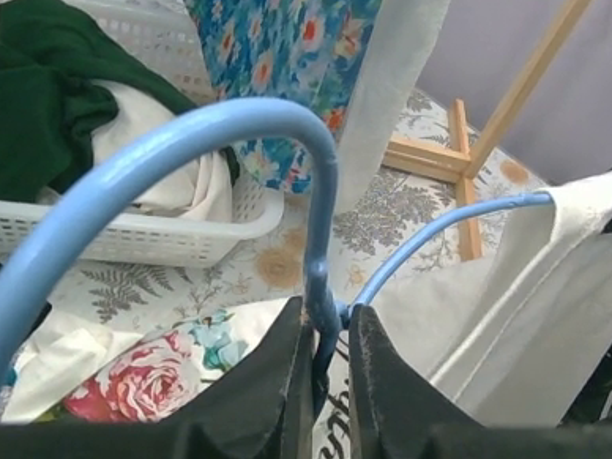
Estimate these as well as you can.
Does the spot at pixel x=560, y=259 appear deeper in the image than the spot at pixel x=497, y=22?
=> no
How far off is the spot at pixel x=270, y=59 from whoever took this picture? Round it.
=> 45cm
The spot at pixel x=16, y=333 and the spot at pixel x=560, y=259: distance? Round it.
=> 19cm
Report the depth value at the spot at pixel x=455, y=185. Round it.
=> 73cm
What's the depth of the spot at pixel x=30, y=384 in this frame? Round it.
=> 43cm
